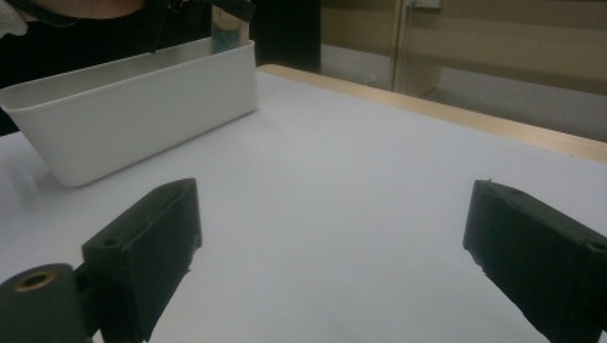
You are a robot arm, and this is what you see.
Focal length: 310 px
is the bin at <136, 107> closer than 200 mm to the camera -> No.
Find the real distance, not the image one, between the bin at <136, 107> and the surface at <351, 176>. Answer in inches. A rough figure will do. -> 9 in.
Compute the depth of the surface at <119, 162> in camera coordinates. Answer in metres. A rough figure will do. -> 0.34 m.
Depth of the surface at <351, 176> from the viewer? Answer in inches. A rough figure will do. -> 12 in.
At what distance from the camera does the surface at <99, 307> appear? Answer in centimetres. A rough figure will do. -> 6 cm.
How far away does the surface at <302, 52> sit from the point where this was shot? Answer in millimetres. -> 1456 mm.
